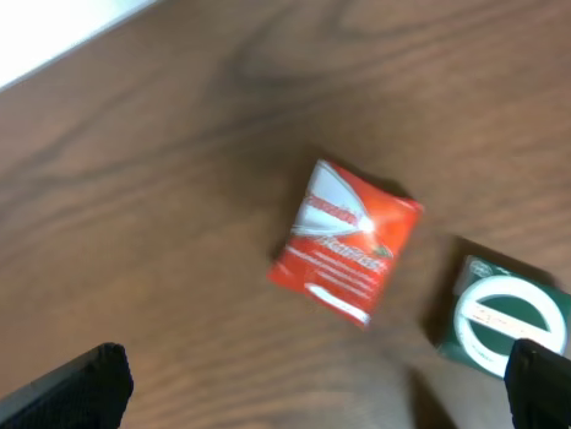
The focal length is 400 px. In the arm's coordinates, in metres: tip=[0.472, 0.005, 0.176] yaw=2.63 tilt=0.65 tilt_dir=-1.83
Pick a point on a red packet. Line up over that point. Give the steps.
Red packet: at (355, 221)
Spot straight below the gripper: (351, 319)
Error right in the image ≈ 0.003 m
Error up in the image ≈ 0.060 m
Image right, in the arm's axes = (cos(yaw), sin(yaw)) = (cos(2.63), sin(2.63)) = (-0.872, 0.490)
Image up, in the arm's axes = (-sin(yaw), cos(yaw)) = (-0.490, -0.872)
Move = error right × image right + error up × image up = 0.003 × (-0.872, 0.490) + 0.060 × (-0.490, -0.872) = (-0.032, -0.051) m
Goal = tip + move = (0.472, 0.005) + (-0.032, -0.051) = (0.440, -0.046) m
Length of the move = √((-0.032)² + (-0.051)²) = 0.060 m
Lined up to begin with (within 0.02 m)? 0.060 ≥ 0.02, so no
